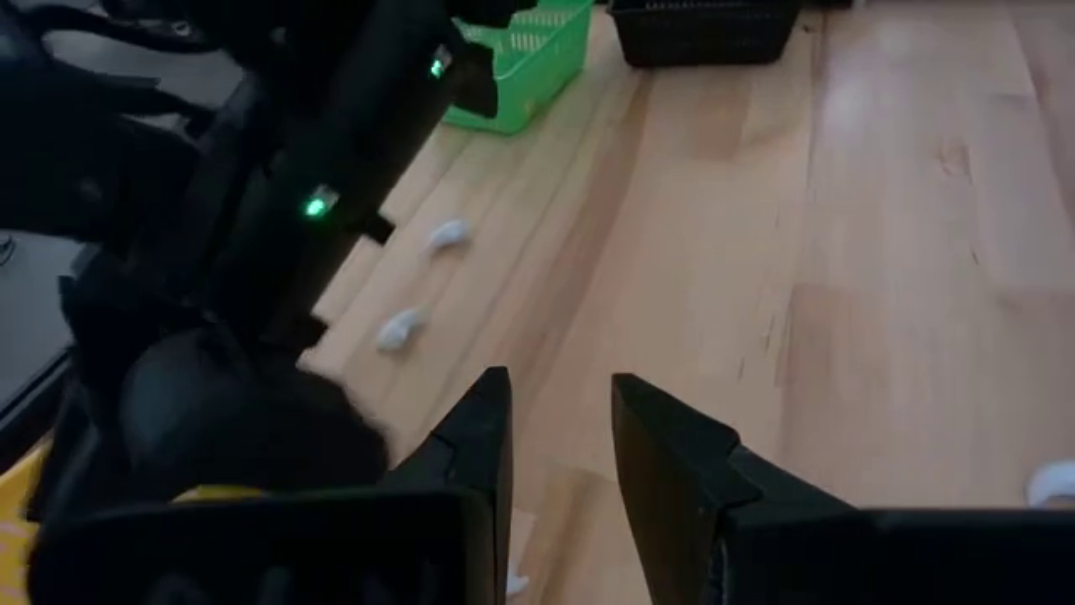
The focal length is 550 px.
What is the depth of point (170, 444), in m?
0.098
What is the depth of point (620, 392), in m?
0.098
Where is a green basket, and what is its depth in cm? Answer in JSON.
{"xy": [540, 49], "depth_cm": 41.8}
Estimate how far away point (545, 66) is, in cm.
43.5
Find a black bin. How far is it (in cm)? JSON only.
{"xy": [696, 32], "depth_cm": 44.1}
